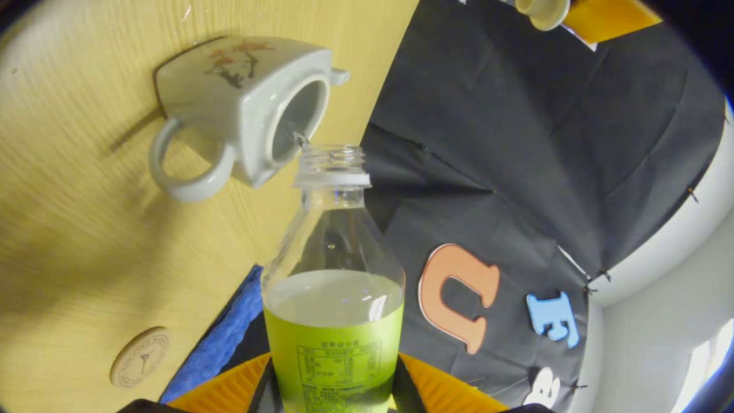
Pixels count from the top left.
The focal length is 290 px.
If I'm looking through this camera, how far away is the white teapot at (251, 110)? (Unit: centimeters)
8.6 cm
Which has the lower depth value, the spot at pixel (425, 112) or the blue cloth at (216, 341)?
the blue cloth at (216, 341)
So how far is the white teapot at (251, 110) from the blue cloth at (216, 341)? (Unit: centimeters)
53.8 cm
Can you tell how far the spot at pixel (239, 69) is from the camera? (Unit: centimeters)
8.4 cm
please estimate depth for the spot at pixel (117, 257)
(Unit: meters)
0.123 m
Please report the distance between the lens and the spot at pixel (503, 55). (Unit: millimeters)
772 mm
